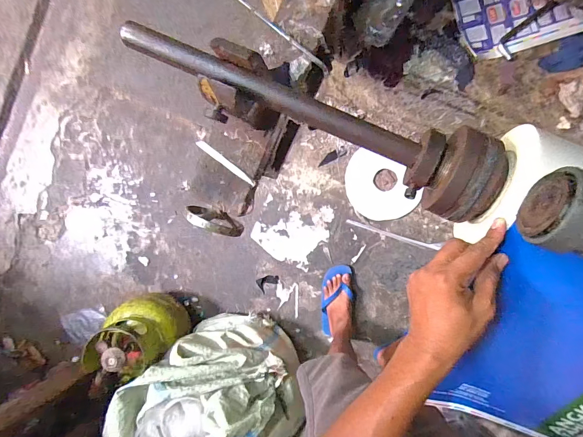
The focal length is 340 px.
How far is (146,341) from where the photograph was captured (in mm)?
1034

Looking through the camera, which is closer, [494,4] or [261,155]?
[261,155]

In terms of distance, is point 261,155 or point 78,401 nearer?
point 261,155

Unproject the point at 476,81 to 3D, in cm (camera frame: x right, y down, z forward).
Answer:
(39.3, -29.0, 67.4)

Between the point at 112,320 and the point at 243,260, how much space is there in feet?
1.443

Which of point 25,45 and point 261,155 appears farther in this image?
point 25,45

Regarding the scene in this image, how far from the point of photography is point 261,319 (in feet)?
3.920

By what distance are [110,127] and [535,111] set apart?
4.232 ft

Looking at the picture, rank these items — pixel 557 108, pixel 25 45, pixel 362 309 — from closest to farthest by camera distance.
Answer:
pixel 557 108, pixel 362 309, pixel 25 45

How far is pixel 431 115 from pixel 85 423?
4.393 ft

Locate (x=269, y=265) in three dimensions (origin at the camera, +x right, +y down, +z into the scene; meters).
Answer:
(-0.074, 0.170, 1.229)

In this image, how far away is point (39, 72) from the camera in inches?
50.17

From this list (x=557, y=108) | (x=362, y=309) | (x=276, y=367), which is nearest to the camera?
(x=557, y=108)

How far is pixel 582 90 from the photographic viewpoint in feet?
2.086

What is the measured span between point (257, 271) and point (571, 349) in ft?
3.179

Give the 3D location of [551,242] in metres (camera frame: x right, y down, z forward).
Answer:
(0.219, 0.020, 0.262)

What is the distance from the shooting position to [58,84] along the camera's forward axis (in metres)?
1.247

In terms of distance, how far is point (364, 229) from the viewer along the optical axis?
1.166 metres

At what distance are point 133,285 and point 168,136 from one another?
0.554 m

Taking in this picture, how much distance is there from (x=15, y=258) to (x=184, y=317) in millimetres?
630

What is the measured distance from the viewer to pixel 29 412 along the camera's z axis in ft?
3.251

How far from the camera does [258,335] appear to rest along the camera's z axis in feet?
3.657

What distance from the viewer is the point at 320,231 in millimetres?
1188
